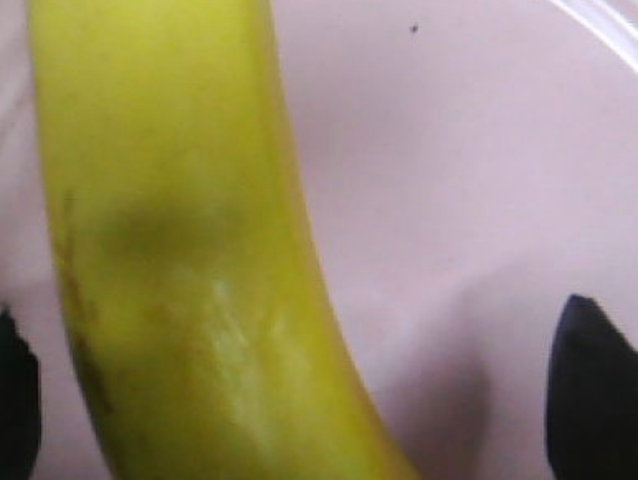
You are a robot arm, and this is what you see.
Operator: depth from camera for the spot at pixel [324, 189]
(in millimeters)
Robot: 158 millimeters, roughly.
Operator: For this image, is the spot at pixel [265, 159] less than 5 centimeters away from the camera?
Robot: no
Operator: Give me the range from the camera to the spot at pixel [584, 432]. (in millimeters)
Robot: 105 millimeters from the camera.
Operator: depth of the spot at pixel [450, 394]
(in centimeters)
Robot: Roughly 15.7 centimeters from the viewpoint.
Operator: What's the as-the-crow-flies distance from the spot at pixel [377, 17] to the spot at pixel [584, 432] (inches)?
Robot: About 3.7 inches.
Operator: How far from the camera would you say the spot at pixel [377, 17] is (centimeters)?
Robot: Depth: 16.3 centimeters.
